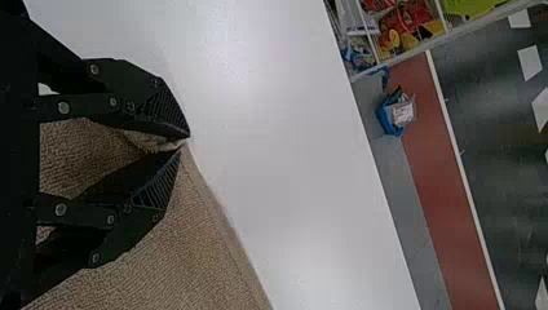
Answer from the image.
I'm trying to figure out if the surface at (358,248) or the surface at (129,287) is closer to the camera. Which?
the surface at (129,287)
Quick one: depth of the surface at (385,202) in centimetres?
32.0 centimetres
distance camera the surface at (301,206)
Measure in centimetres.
24.7 centimetres
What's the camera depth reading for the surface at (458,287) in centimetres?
205.7 centimetres
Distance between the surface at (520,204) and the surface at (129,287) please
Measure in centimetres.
416.0 centimetres
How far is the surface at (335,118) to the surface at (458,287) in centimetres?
242.7 centimetres
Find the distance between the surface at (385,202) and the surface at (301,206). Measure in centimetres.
12.7 centimetres
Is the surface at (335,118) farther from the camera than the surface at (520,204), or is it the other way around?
the surface at (520,204)
